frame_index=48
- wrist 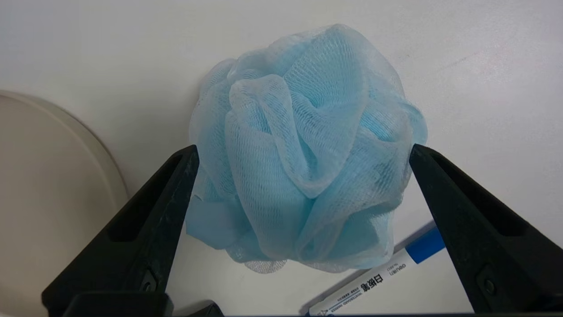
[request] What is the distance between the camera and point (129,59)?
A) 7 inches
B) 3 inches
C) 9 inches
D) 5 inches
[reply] C
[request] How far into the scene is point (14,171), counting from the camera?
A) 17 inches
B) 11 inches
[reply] B
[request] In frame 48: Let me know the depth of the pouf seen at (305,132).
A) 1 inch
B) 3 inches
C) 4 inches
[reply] C
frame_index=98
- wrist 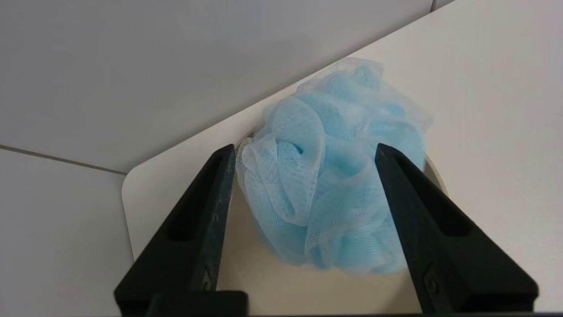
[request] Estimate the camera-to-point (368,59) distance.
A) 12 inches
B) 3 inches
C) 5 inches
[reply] A
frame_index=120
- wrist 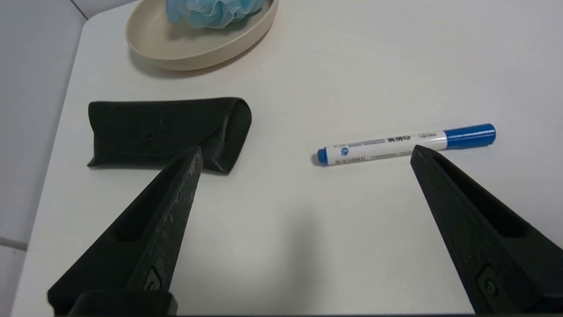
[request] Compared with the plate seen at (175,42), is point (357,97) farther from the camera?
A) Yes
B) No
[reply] B
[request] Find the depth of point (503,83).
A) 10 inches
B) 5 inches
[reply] A
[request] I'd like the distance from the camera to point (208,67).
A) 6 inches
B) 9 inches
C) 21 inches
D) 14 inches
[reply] D
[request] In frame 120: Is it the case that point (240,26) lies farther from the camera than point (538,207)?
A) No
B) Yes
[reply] B
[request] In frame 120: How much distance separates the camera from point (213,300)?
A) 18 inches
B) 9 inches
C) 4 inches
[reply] B
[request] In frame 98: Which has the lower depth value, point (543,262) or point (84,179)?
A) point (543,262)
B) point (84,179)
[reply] A
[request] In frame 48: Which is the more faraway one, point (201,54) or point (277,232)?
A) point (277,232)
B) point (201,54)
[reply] B
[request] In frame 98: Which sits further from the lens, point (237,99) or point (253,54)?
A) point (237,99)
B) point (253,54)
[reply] A
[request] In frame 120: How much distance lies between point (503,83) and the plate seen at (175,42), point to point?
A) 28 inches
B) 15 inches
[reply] B
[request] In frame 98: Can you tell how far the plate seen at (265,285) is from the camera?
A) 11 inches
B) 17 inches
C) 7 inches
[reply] A
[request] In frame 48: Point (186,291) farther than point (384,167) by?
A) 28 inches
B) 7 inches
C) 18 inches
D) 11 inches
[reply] B
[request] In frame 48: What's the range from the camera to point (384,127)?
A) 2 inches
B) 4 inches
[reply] B
